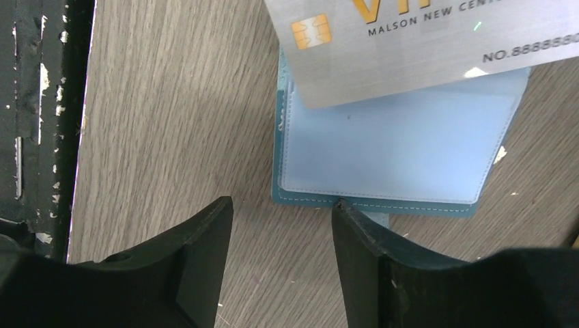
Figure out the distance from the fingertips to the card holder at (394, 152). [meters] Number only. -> 0.060
